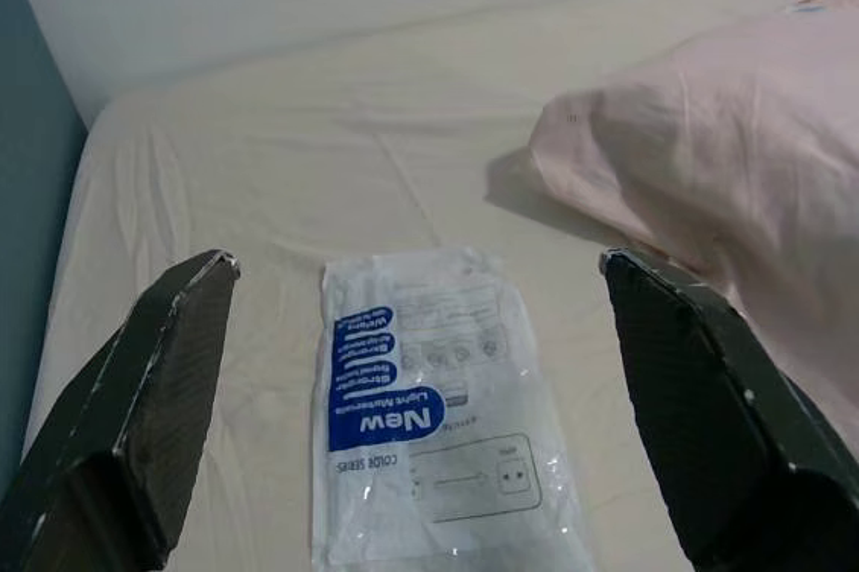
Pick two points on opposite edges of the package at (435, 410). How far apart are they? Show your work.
Real size ≈ 18.4 cm
Edges: (313, 410), (554, 410)
Apparent size = 554 − 313 = 241 px
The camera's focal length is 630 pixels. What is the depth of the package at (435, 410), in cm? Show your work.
Depth = focal length × real size / apparent size = 630 × 18.4 / 241 = 48.1 cm
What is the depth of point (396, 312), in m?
0.540
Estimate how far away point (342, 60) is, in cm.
87.0
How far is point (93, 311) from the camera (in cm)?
59.9
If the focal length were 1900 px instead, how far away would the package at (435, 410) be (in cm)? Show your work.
Depth = focal length × real size / apparent size = 1900 × 18.4 / 241 = 145.1 cm
